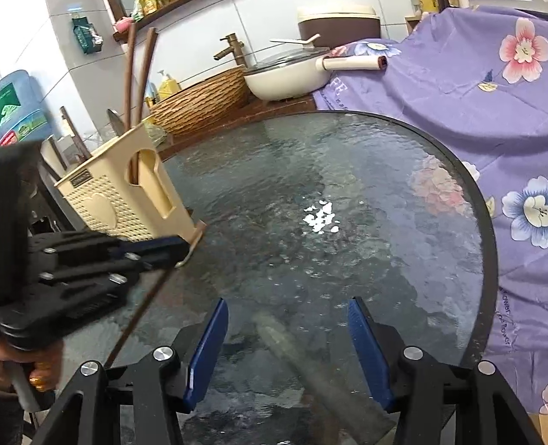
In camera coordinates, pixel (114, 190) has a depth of 22.1 centimetres.
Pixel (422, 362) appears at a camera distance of 6.3 centimetres.
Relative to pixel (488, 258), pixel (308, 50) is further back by 50.3 centimetres.
